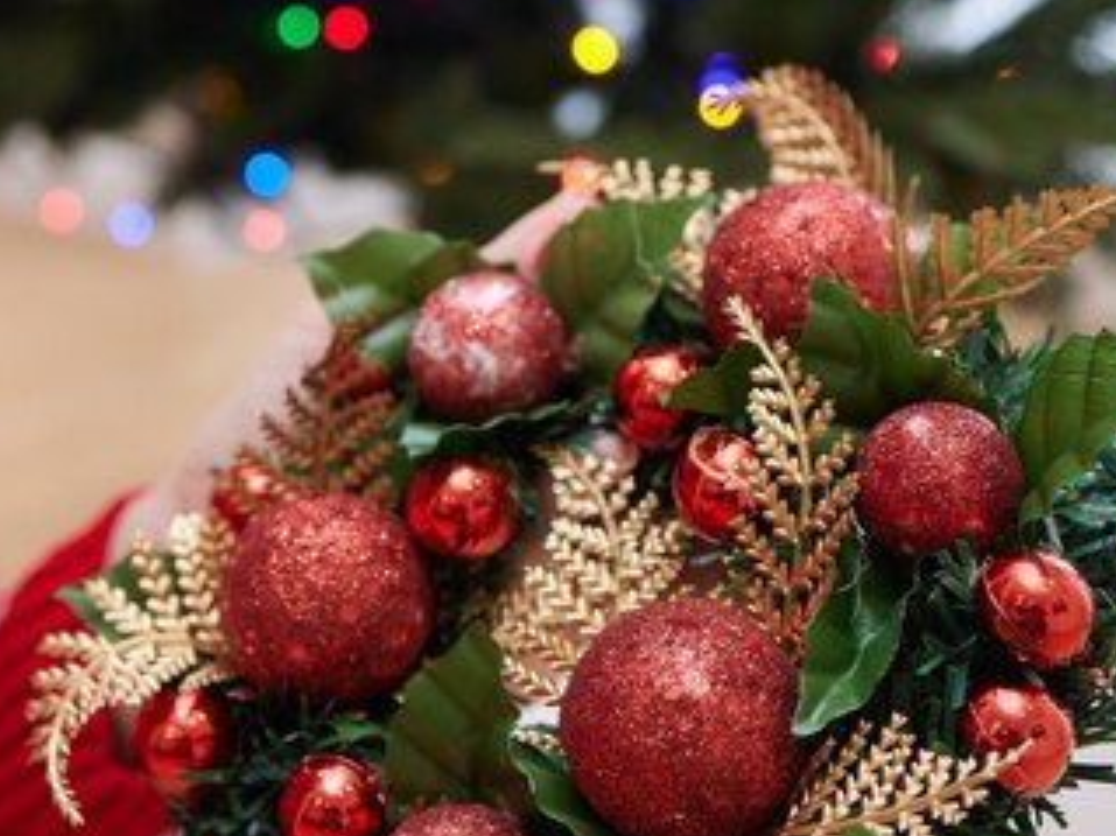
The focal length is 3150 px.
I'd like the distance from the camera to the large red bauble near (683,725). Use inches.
26.6 inches
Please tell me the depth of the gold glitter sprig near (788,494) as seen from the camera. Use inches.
28.7 inches
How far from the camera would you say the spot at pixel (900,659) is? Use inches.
27.6 inches
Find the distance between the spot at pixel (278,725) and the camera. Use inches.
30.0 inches
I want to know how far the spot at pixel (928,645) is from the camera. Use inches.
27.3 inches
